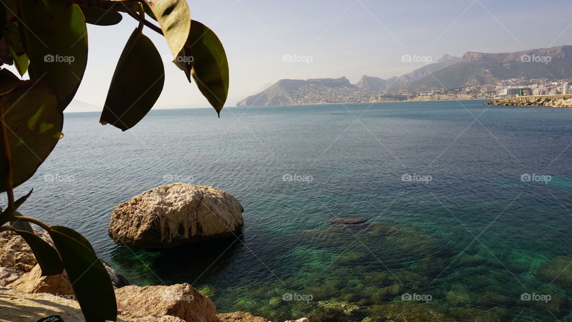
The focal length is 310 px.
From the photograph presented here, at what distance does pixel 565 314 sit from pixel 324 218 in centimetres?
1002

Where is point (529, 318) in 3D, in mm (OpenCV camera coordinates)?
(7270, 4707, 9391)

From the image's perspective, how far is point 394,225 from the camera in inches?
627

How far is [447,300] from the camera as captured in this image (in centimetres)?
1023

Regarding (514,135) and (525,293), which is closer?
(525,293)

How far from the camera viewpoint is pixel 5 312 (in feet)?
12.7

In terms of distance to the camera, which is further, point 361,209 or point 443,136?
point 443,136

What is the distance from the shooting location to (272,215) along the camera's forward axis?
17703 millimetres

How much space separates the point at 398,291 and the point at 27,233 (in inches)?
443

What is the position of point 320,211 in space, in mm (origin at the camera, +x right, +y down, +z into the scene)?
(2009, 2902, 18125)

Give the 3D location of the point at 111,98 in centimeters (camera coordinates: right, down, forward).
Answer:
(-72, -26, 129)

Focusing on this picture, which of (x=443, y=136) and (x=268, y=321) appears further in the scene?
(x=443, y=136)

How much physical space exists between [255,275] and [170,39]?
1217 centimetres

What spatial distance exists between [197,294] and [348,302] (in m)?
5.55

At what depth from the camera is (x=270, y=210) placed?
60.3 feet

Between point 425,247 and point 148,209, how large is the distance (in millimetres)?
12125

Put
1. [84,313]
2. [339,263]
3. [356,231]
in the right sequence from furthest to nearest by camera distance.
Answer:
[356,231] > [339,263] > [84,313]

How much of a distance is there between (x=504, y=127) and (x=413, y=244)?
5226 cm

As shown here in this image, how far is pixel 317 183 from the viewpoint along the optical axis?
78.2 feet

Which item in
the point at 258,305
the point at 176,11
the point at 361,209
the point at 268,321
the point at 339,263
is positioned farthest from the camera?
the point at 361,209

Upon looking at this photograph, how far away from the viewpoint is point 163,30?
75 centimetres

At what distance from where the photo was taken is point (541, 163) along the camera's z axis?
27.4 meters

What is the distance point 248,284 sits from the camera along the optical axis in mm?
11367
